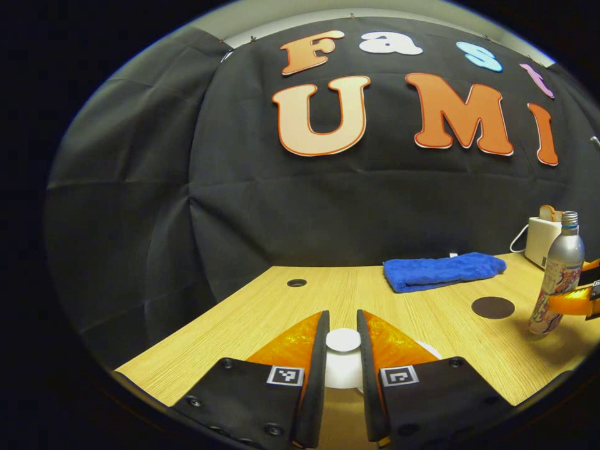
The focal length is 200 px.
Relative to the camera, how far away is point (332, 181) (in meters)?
0.573

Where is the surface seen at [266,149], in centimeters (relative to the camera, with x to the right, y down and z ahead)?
(-11.7, -27.4, 60.4)

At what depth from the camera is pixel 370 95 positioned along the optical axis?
46.2 cm

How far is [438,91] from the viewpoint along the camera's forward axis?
0.363 metres

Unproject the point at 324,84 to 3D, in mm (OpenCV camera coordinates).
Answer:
(50, -527, 506)

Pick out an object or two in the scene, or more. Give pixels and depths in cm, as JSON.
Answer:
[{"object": "blue towel", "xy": [443, 270], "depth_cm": 39.3}, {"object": "dark coaster", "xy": [493, 307], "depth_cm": 21.4}, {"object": "white teacup lid", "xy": [343, 341], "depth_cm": 9.3}]

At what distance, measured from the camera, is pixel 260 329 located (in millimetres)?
323

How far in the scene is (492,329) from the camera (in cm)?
16.3

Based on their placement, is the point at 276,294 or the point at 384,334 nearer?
the point at 384,334

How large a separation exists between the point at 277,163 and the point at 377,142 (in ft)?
1.026

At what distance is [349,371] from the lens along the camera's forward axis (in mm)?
71

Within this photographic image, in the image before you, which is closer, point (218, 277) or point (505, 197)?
point (505, 197)

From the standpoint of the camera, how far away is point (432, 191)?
1.549ft

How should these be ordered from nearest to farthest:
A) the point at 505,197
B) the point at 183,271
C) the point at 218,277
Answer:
1. the point at 505,197
2. the point at 183,271
3. the point at 218,277

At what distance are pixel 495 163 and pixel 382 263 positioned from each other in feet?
1.772

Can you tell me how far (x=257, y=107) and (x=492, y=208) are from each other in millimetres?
877

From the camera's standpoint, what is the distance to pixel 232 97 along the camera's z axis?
586 mm

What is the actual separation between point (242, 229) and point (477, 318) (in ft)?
2.310
